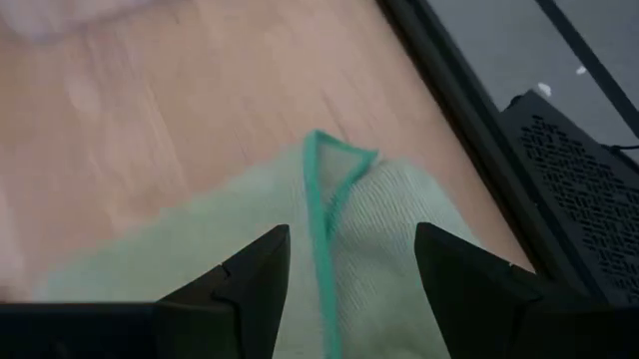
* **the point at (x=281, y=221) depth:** 0.181 m.
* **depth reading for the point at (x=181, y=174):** 0.189 m.
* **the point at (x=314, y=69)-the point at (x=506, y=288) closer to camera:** The point at (x=506, y=288).
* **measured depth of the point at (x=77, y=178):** 0.186 m.
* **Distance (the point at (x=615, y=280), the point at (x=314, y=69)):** 0.212 m.
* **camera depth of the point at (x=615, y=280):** 0.175 m.
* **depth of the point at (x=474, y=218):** 0.191 m.
